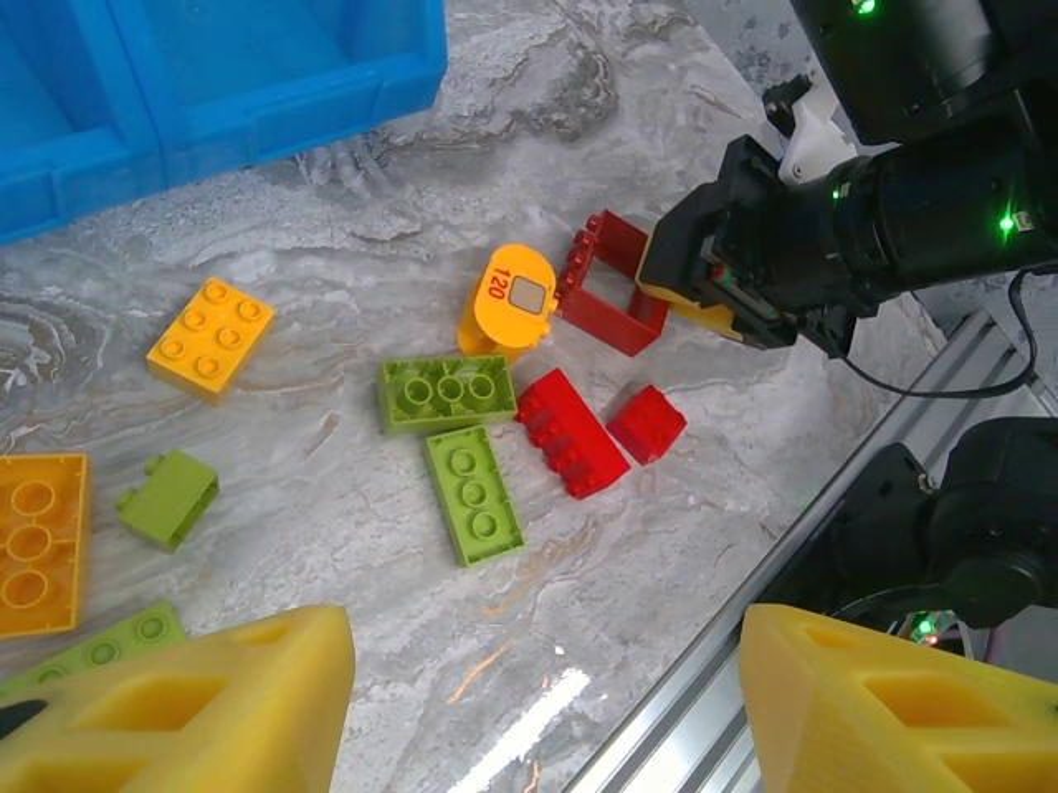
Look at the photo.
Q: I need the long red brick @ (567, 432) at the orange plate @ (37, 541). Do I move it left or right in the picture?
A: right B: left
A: B: left
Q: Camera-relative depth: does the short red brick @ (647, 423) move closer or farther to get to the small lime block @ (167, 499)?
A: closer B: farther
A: A: closer
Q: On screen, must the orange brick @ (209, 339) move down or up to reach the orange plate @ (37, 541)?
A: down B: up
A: A: down
